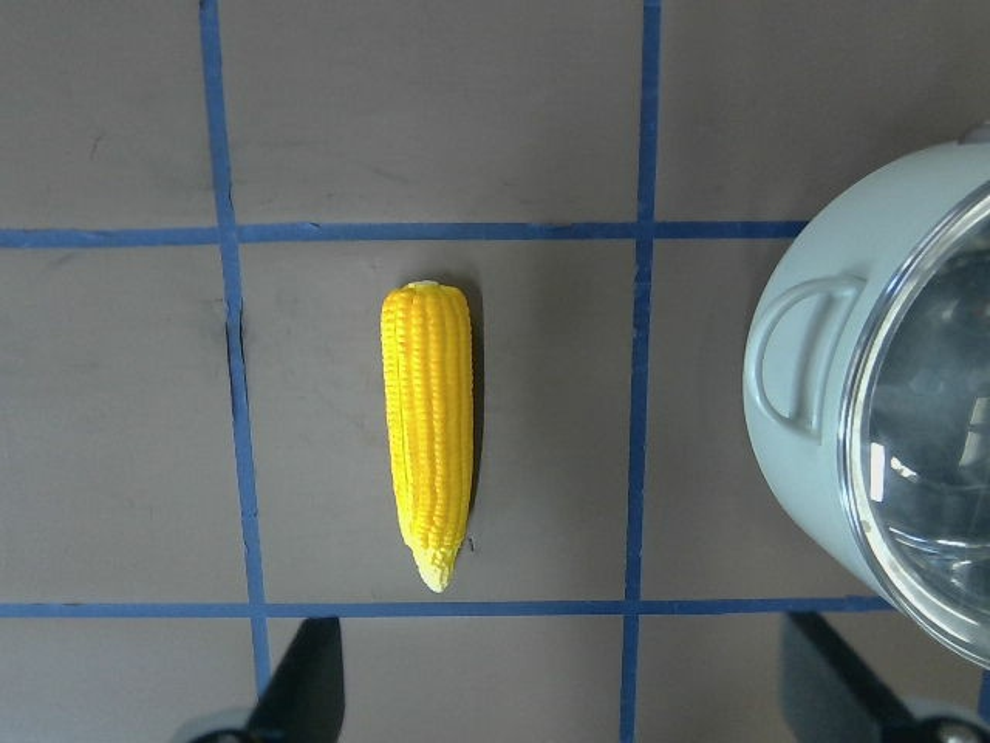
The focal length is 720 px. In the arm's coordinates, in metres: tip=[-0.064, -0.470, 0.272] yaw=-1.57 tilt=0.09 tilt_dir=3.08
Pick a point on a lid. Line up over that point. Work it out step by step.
Lid: pixel (933, 434)
Where the gripper would land: (522, 381)
Error right in the picture ≈ 0.217 m
Error up in the picture ≈ -0.020 m
Picture right, in the arm's axes = (cos(yaw), sin(yaw)) = (cos(-1.57), sin(-1.57)) = (0.001, -1.000)
Picture up, in the arm's axes = (-sin(yaw), cos(yaw)) = (1.000, 0.001)
Move = error right × picture right + error up × picture up = 0.217 × (0.001, -1.000) + (-0.020) × (1.000, 0.001) = (-0.020, -0.217) m
New position = tip + move = (-0.064, -0.470) + (-0.020, -0.217) = (-0.084, -0.687) m
Distance to move = √((-0.020)² + (-0.217)²) = 0.218 m
Lined up before the move (within 0.02 m)? 0.218 ≥ 0.02, so no
